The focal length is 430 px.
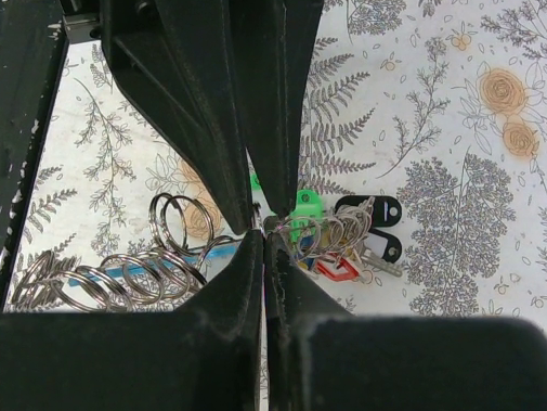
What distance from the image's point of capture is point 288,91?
0.440ft

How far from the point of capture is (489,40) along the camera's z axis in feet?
1.12

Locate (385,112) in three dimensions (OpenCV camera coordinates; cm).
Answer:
(8.4, -7.0, 31.7)

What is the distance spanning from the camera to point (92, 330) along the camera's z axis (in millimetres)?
34

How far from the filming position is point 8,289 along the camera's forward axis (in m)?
0.27

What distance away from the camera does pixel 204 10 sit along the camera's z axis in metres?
0.11

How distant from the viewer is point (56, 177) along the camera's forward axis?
28.1cm

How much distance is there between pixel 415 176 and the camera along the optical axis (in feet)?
1.02

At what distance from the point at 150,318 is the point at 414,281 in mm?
284

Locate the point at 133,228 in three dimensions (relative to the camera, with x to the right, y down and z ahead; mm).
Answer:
(-93, 15, 280)

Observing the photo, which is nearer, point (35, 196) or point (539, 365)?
point (539, 365)

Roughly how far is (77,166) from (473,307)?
0.945 ft

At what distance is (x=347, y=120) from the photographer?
0.31 m

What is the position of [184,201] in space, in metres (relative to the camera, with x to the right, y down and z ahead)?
(-0.060, -0.003, 0.288)

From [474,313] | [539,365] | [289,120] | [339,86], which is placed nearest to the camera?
[539,365]

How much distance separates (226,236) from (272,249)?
0.525 feet

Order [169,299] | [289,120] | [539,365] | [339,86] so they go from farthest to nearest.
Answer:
1. [339,86]
2. [169,299]
3. [289,120]
4. [539,365]

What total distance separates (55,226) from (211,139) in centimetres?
19.1

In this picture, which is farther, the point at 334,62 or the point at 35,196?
the point at 334,62

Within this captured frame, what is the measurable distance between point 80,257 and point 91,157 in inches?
2.66

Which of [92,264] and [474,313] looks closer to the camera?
[92,264]

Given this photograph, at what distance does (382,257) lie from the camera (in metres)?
0.29
